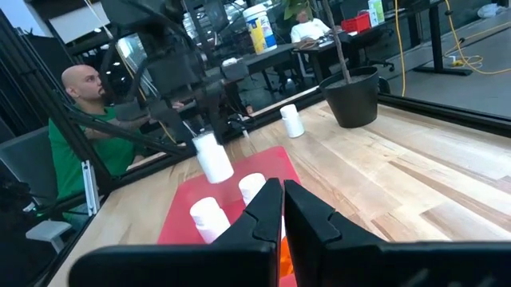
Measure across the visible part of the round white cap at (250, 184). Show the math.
Real span ≈ 3.8 cm
Opposite edges: (241, 194), (261, 174)
Span in pixels = √((261 − 241)² + (194 − 174)²) = 28 px
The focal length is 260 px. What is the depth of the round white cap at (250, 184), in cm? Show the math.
Depth = focal length × real span / span in pixels = 260 × 3.8 / 28 = 35.3 cm
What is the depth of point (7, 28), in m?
0.600
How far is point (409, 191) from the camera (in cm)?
32.7
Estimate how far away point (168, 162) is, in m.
0.796
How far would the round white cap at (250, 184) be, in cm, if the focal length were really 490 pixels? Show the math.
Depth = focal length × real span / span in pixels = 490 × 3.8 / 28 = 66.5 cm
